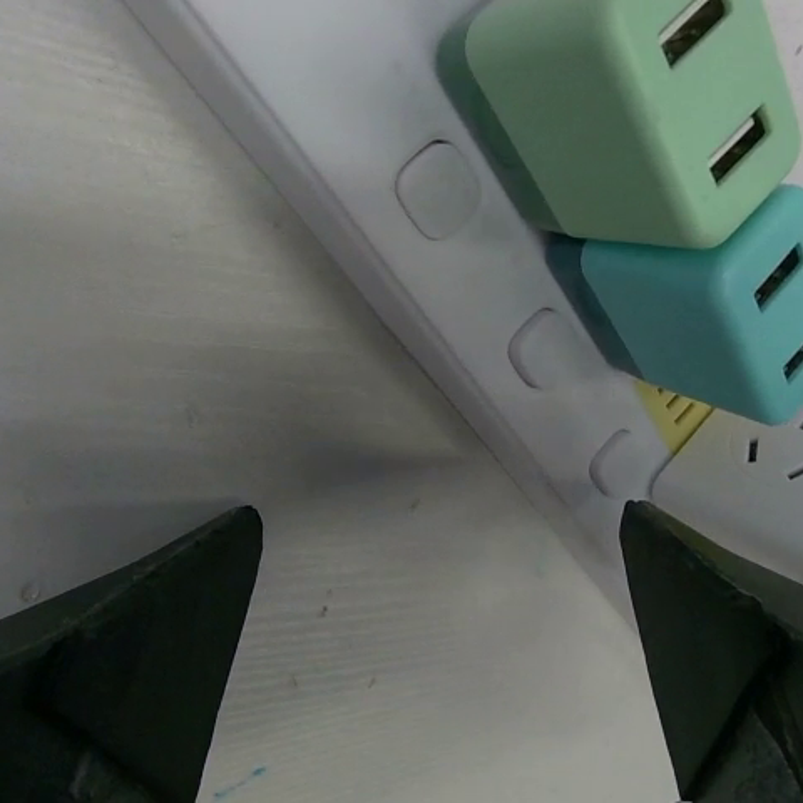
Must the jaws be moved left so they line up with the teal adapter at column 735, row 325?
no

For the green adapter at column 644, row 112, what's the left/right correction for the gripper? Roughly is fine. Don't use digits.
right by thirty-one millimetres

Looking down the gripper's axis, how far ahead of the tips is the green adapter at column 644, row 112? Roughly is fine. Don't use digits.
seven millimetres

